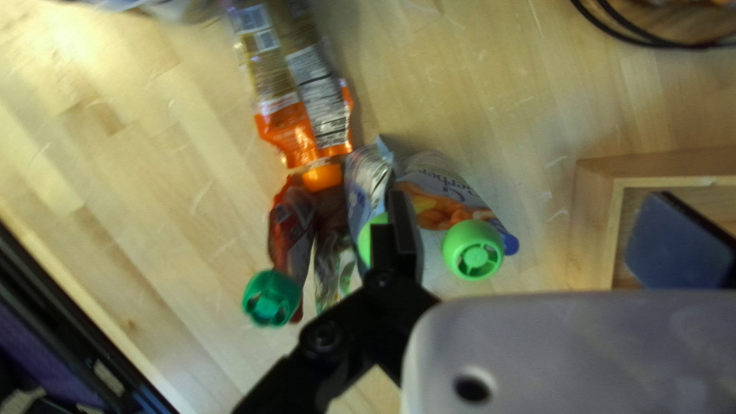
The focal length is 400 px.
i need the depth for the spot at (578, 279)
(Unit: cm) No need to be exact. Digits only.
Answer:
37
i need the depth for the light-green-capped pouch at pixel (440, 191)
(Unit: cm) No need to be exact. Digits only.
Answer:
27
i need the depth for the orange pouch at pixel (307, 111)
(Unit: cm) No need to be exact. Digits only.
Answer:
33
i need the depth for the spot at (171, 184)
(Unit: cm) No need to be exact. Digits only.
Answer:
35
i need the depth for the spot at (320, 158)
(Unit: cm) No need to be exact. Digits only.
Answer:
33
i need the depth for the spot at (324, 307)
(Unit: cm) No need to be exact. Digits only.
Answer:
24
